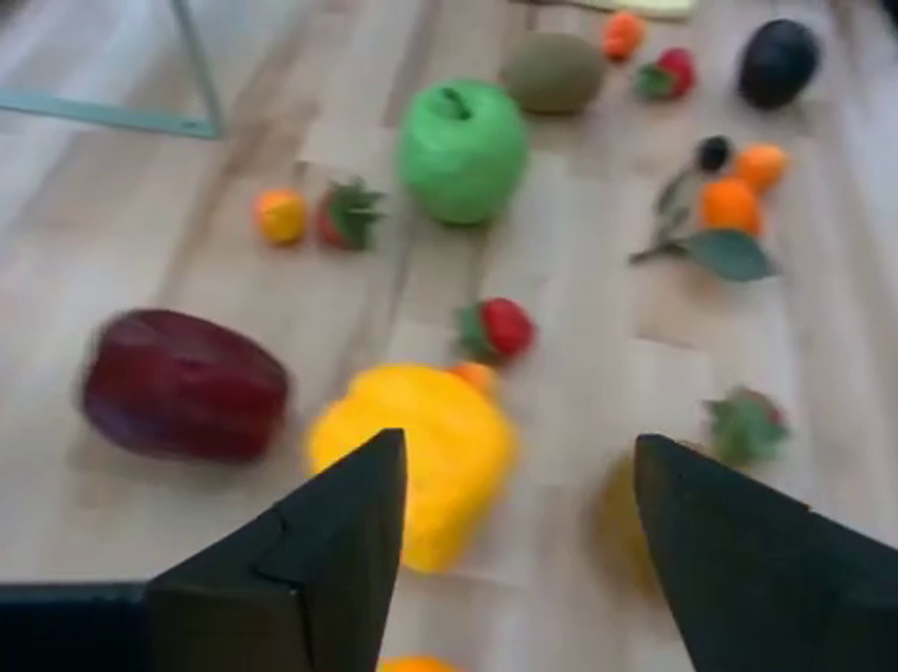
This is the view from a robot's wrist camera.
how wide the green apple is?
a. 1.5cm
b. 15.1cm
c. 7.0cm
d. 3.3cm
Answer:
c.
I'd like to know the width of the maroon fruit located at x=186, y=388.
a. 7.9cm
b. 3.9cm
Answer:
a.
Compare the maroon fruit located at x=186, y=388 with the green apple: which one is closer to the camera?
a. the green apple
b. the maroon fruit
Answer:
b.
